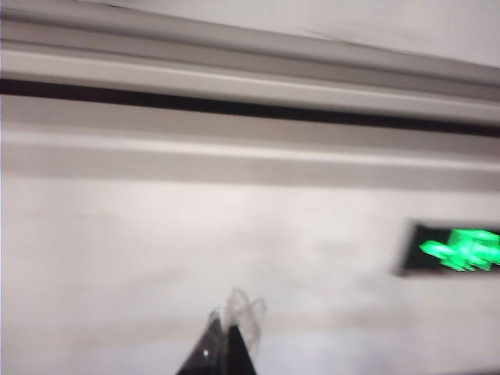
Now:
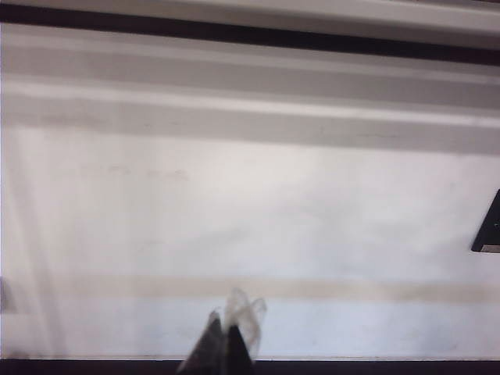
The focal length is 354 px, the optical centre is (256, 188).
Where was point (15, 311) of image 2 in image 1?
out of view
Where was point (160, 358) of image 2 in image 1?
out of view
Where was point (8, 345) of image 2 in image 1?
out of view
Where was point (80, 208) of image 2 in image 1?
out of view
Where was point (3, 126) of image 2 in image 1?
out of view
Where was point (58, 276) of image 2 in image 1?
out of view
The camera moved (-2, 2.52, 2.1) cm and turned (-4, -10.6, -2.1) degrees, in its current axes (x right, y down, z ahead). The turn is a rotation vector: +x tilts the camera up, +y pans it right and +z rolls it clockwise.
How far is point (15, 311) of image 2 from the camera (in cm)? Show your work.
Same point in image 1: out of view, so can't triangulate
Depth ≈ 44.1 cm
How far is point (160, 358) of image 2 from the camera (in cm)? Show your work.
Same point in image 1: out of view, so can't triangulate
Depth ≈ 49.9 cm
